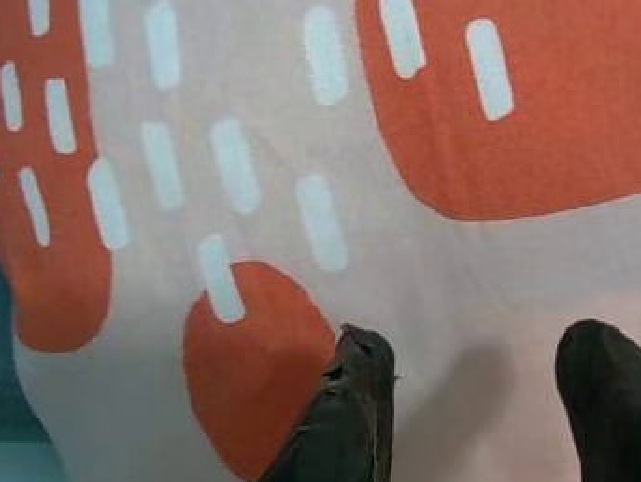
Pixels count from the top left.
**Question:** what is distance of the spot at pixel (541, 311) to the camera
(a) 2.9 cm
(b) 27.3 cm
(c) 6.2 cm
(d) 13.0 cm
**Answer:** (d) 13.0 cm

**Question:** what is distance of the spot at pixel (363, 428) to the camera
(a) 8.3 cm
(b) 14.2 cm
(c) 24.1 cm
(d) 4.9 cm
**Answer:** (a) 8.3 cm

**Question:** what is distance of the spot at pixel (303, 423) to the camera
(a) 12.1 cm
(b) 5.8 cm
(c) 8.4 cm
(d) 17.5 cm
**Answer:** (c) 8.4 cm

